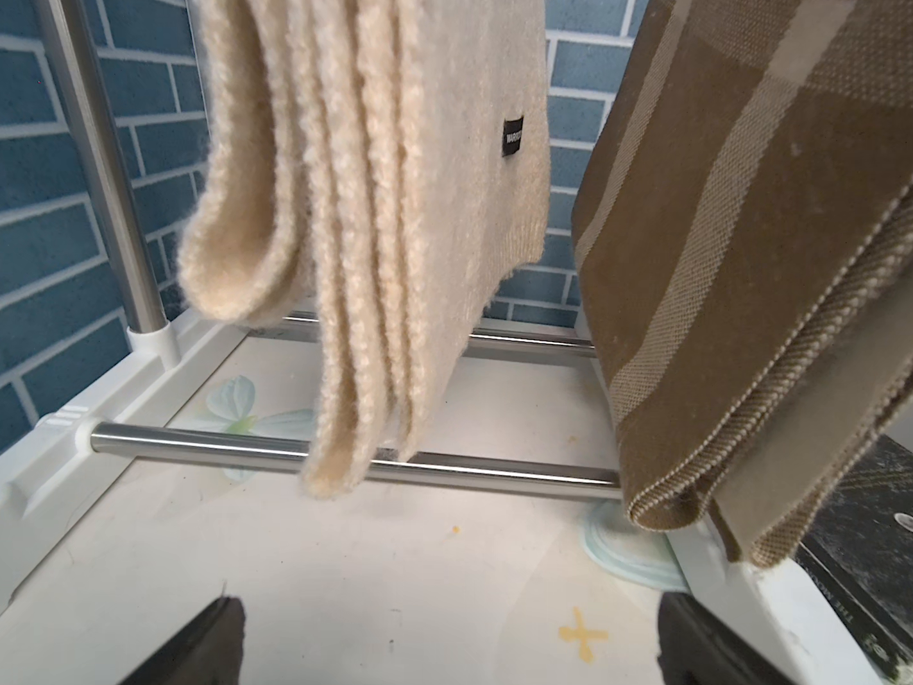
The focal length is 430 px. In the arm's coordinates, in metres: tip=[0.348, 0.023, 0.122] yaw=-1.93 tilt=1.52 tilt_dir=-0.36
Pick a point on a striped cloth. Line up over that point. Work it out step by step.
Striped cloth: pixel (838, 82)
Where the gripper would land: below the image
Offset right in the image: about 0.107 m
Offset up in the image: about 0.094 m
Image right, in the arm's axes = (cos(yaw), sin(yaw)) = (cos(-1.93), sin(-1.93)) = (-0.352, -0.936)
Image up, in the arm's axes = (-sin(yaw), cos(yaw)) = (0.936, -0.352)
Move = offset right * image right + offset up * image up = 0.107 * (-0.352, -0.936) + 0.094 * (0.936, -0.352) = (0.050, -0.133) m
New position = tip + move = (0.348, 0.023) + (0.050, -0.133) = (0.398, -0.110) m
Length of the move = sqrt(0.050^2 + (-0.133)^2) = 0.142 m
Already lined up (within 0.02 m)? 0.142 >= 0.02, so no
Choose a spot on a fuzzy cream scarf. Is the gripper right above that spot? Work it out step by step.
Fuzzy cream scarf: pixel (376, 61)
Where the gripper would land: below the image
Offset right in the image: about -0.024 m
Offset up in the image: about 0.046 m
Image right, in the arm's axes = (cos(yaw), sin(yaw)) = (cos(-1.93), sin(-1.93)) = (-0.352, -0.936)
Image up, in the arm's axes = (-sin(yaw), cos(yaw)) = (0.936, -0.352)
Move = offset right * image right + offset up * image up = -0.024 * (-0.352, -0.936) + 0.046 * (0.936, -0.352) = (0.052, 0.006) m
New position = tip + move = (0.348, 0.023) + (0.052, 0.006) = (0.400, 0.029) m
Length of the move = sqrt(0.052^2 + 0.006^2) = 0.052 m
Lined up (within 0.02 m)? 0.052 >= 0.02, so no
